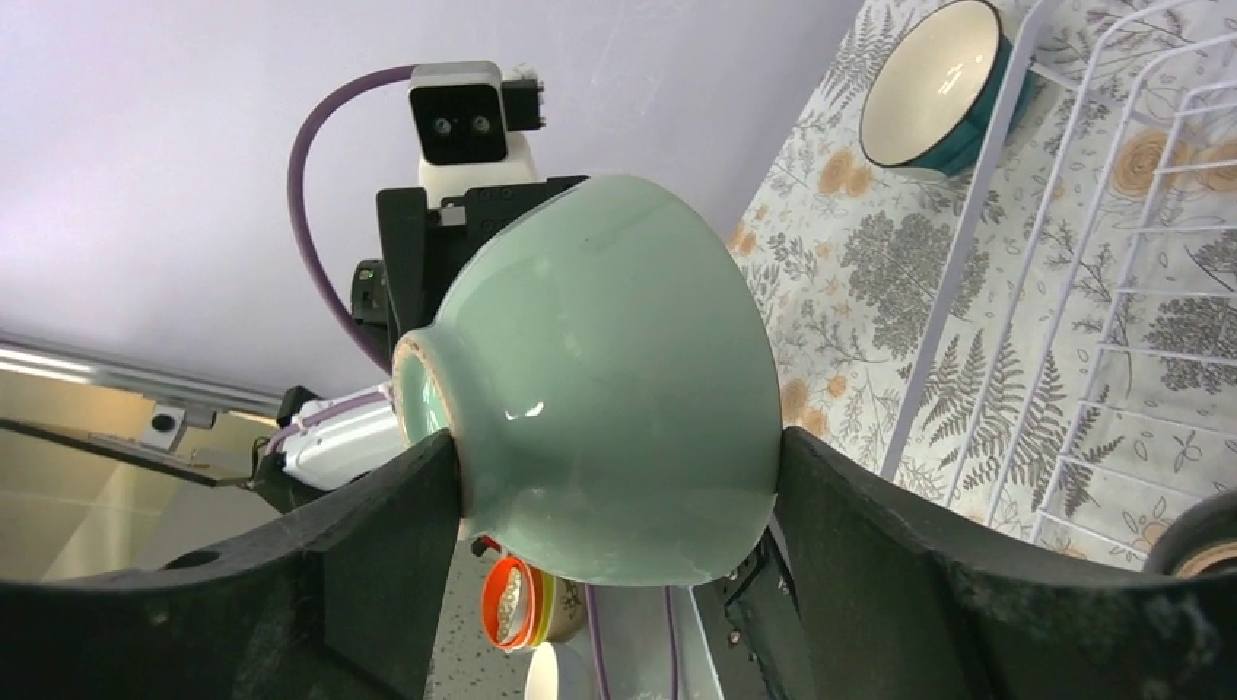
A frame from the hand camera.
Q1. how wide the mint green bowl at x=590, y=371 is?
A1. 7.3cm.

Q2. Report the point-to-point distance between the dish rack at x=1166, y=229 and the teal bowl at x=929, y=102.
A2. 16.7cm.

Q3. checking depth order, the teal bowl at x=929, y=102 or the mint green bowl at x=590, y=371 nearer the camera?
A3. The mint green bowl.

